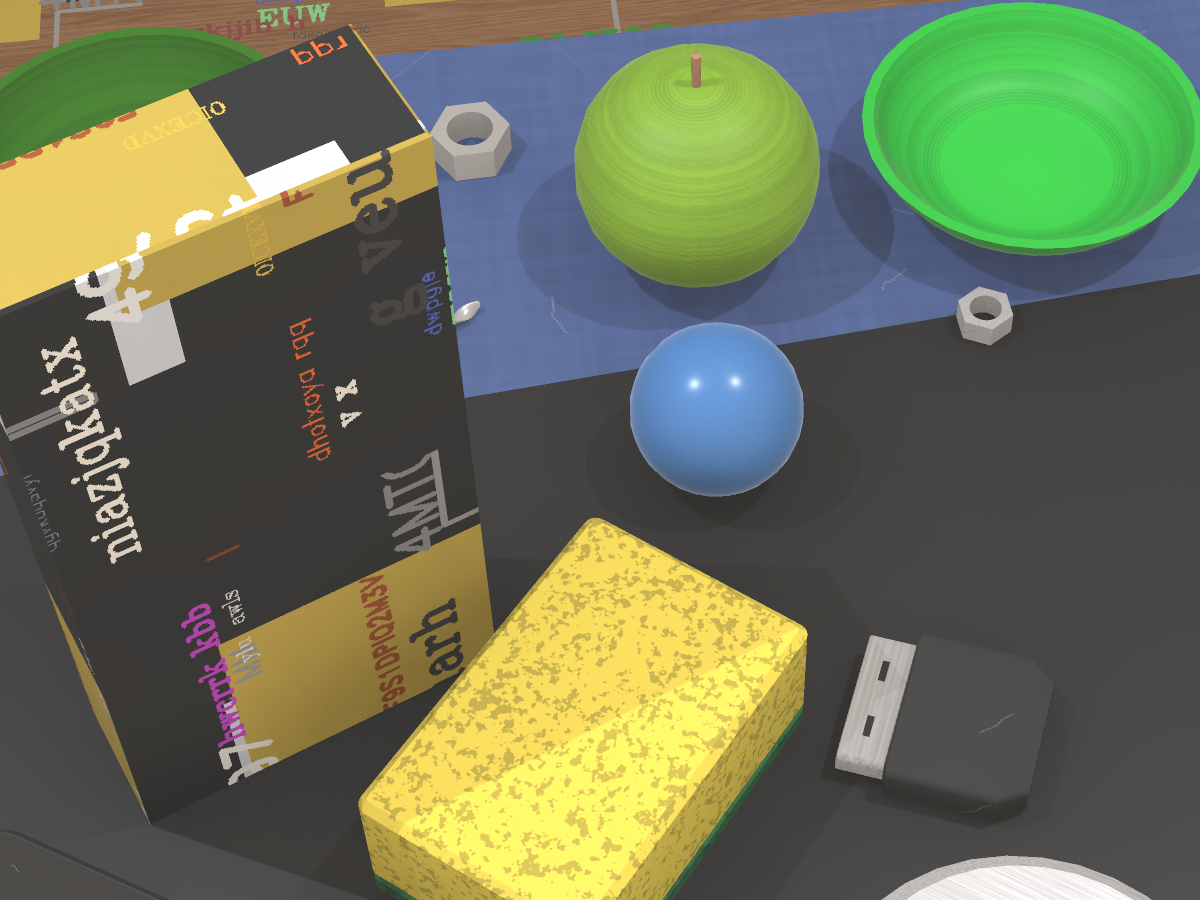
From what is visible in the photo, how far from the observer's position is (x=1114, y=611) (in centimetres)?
60.9

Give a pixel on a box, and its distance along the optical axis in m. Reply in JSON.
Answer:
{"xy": [242, 415], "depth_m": 0.494}

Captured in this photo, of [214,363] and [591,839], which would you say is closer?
[214,363]

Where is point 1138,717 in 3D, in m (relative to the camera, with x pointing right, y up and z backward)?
(0.126, -0.062, -0.591)

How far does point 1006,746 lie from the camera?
575 millimetres

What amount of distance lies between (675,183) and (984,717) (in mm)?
154

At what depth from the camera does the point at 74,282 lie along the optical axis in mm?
445

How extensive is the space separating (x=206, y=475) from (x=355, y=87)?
0.279 ft

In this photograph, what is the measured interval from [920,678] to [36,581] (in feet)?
0.714

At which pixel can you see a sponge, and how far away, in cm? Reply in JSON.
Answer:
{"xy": [591, 736], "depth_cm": 54.9}

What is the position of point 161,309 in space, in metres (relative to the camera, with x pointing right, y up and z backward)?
(-0.080, 0.026, -0.461)

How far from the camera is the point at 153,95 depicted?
697 mm

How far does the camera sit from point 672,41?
0.731 meters

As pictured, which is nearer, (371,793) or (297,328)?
(297,328)

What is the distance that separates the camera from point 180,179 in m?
0.459

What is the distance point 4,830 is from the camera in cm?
57.5

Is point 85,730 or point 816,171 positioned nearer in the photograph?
point 85,730

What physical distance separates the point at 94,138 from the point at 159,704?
0.141 meters

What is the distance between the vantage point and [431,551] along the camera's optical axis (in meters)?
0.561
